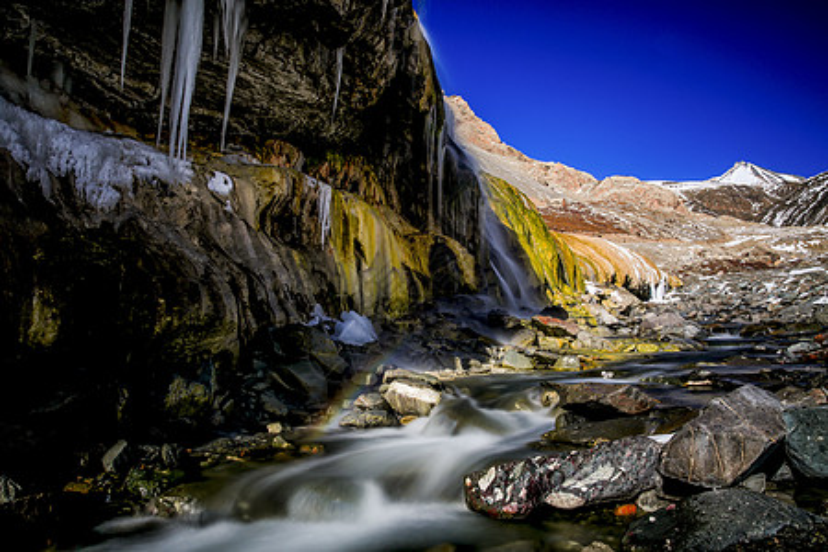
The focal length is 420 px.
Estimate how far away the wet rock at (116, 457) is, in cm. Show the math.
Edge pixels: (122, 439), (105, 471)
Actual size ≈ 31.8 cm
Size in pixels = √((122 - 105)² + (471 - 439)²) = 36 px
Depth = focal length · actual size / size in pixels = 420 · 31.8 / 36 = 371.0 cm
